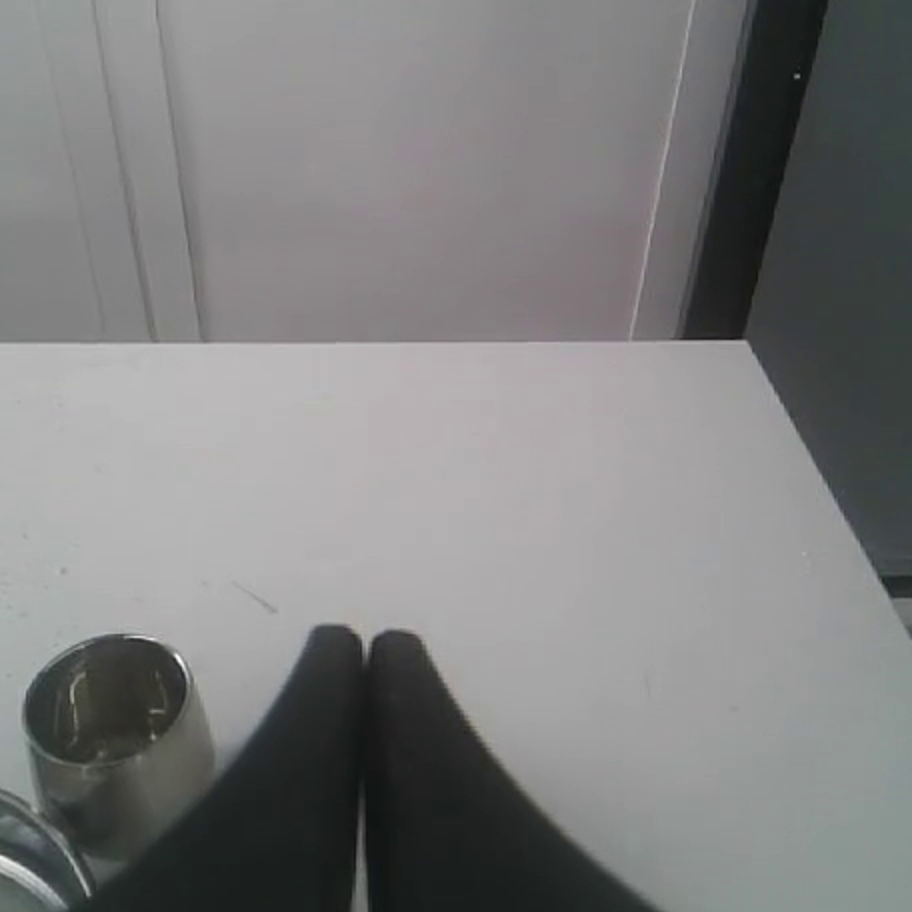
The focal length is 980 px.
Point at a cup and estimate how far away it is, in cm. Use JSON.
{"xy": [113, 711], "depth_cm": 46.7}
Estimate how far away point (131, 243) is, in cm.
115.2
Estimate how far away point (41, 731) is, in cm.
42.0
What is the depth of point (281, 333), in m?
1.222
